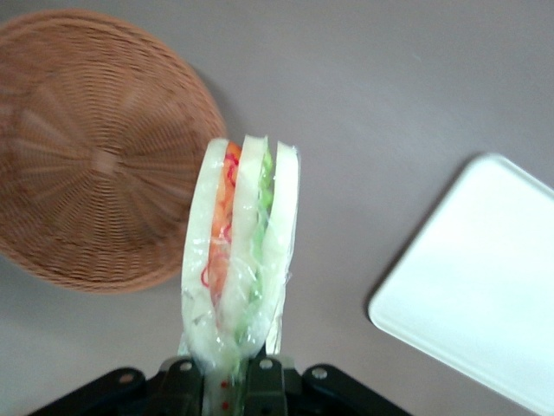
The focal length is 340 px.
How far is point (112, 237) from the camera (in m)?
0.401
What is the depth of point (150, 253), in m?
0.394
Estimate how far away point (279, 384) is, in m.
0.104
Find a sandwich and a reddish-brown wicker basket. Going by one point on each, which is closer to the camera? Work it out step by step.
Sandwich: pixel (240, 260), depth ≈ 12.5 cm
Reddish-brown wicker basket: pixel (86, 155), depth ≈ 37.7 cm
Comparison: 12.5 < 37.7
Closer: sandwich
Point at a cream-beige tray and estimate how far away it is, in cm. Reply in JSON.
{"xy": [485, 304], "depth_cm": 45.1}
